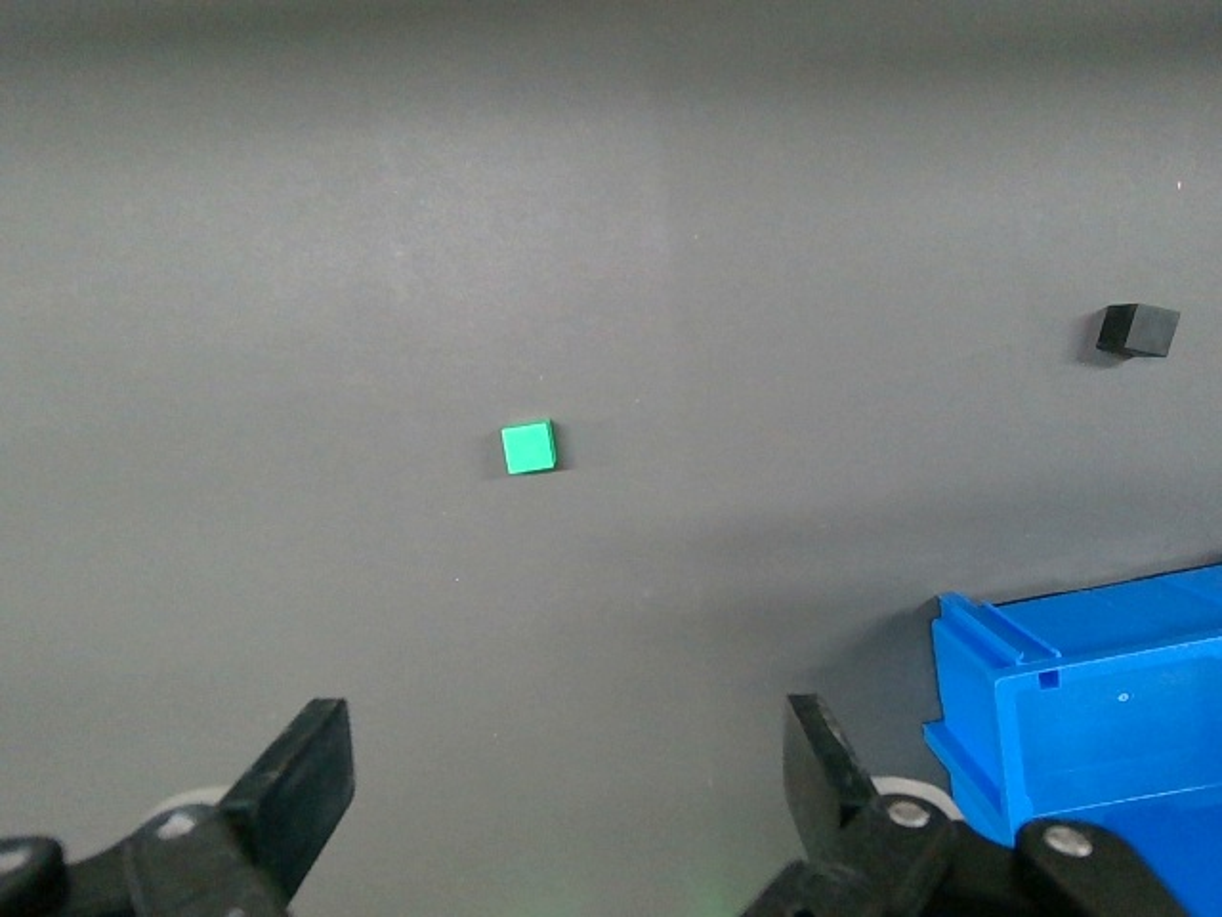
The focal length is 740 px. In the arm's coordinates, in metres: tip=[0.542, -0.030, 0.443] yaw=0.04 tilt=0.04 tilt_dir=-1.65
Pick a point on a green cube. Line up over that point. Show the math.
Green cube: pixel (527, 440)
Where the gripper would land: (607, 471)
Error right in the picture: about -0.060 m
Error up in the picture: about 0.030 m
Picture right, in the arm's axes = (cos(yaw), sin(yaw)) = (cos(0.04), sin(0.04)) = (0.999, 0.040)
Picture up, in the arm's axes = (-sin(yaw), cos(yaw)) = (-0.040, 0.999)
Move = error right * picture right + error up * picture up = -0.060 * (0.999, 0.040) + 0.030 * (-0.040, 0.999) = (-0.061, 0.028) m
New position = tip + move = (0.542, -0.030) + (-0.061, 0.028) = (0.481, -0.002) m
Distance to move = sqrt((-0.061)^2 + 0.028^2) = 0.067 m
Lined up already (within 0.02 m)? 0.067 >= 0.02, so no
